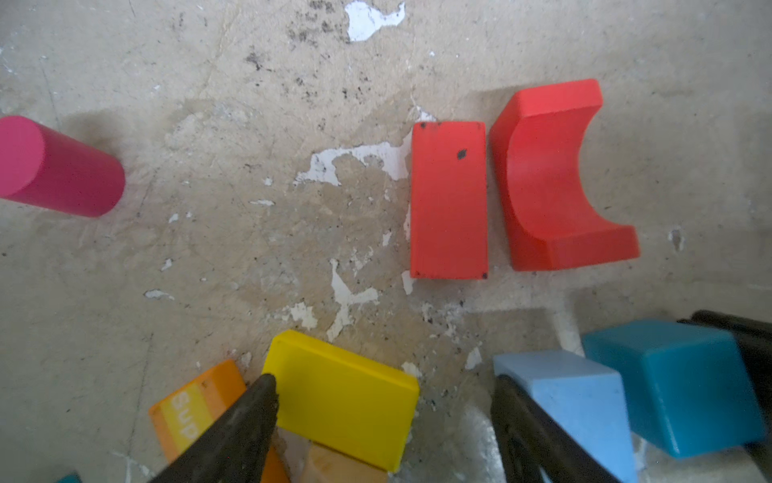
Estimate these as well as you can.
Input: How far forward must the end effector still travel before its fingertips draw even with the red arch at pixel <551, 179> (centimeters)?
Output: 4.6 centimetres forward.
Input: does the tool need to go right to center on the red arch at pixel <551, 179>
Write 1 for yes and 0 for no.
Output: 1
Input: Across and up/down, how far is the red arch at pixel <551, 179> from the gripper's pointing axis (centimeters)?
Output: The sideways and vertical offset from the gripper's axis to the red arch at pixel <551, 179> is 7.0 centimetres to the right and 5.8 centimetres up.
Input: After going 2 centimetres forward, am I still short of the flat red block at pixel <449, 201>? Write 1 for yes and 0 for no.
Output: 1
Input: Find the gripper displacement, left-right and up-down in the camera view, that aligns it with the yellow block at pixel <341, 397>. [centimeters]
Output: Needs 1.5 centimetres to the left and 0.6 centimetres down to point at the yellow block at pixel <341, 397>.
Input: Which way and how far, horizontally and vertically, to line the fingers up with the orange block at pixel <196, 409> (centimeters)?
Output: Adjust 6.8 centimetres to the left and 1.0 centimetres down.
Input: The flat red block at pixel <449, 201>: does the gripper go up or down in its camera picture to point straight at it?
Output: That's a move up.
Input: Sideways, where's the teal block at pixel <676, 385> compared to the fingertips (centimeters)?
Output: 9.0 centimetres to the right to line up with the teal block at pixel <676, 385>.
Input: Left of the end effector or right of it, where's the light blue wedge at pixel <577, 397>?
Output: Easy: right.
